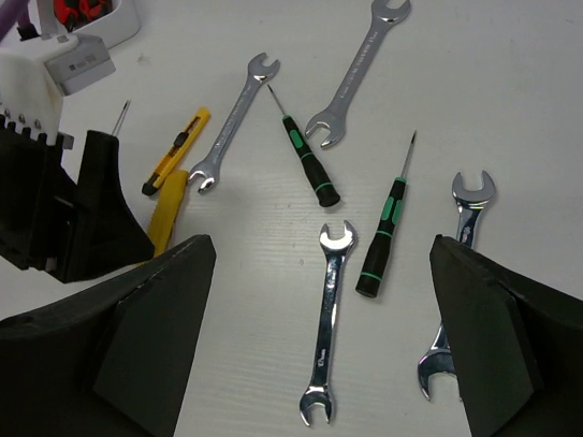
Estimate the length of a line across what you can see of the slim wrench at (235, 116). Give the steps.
Actual size ≈ 13.0 cm
Opposite edges: (202, 177), (264, 64)
Apparent size = sqrt((264 - 202)^2 + (177 - 64)^2) = 129 px
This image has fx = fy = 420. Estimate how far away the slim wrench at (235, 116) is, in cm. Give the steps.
Depth = focal length * actual size / apparent size = 420 * 13.0 / 129 = 42.3 cm
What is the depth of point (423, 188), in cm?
34.0
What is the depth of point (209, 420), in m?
0.306
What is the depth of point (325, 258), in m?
0.333
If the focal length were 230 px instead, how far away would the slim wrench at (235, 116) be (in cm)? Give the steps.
Depth = focal length * actual size / apparent size = 230 * 13.0 / 129 = 23.2 cm
